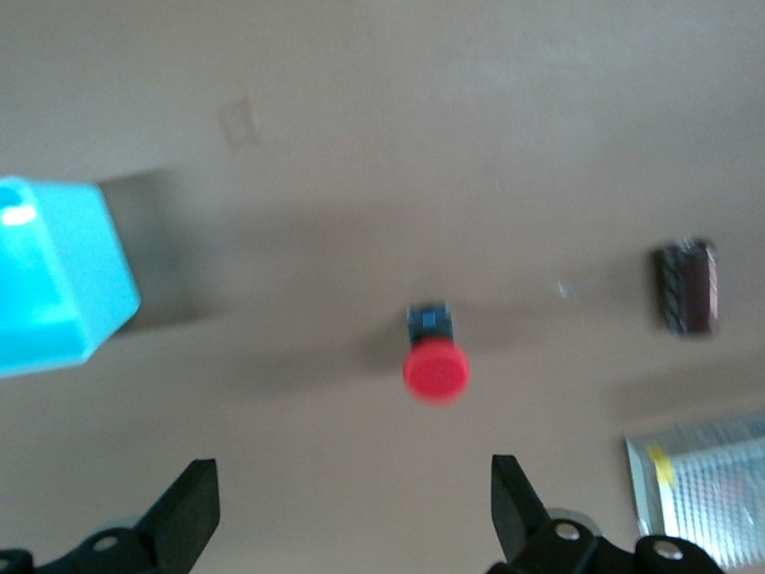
fingertip distance (the cyan box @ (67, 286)) ... 211 millimetres
remaining stroke from the fingertips to the red button ... 106 millimetres
vertical error from the tool axis to the red button, wrist view ... 9 millimetres up
end effector lateral offset to the red button ... 39 millimetres to the right
